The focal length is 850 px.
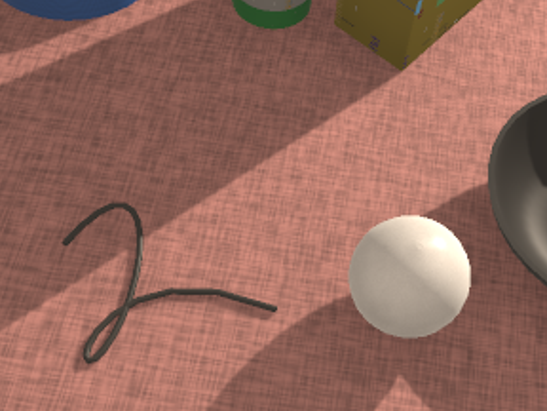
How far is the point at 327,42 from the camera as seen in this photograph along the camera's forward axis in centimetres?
52.7

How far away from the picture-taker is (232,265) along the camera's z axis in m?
0.441

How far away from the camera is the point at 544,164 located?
1.548 ft

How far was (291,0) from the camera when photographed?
0.514m
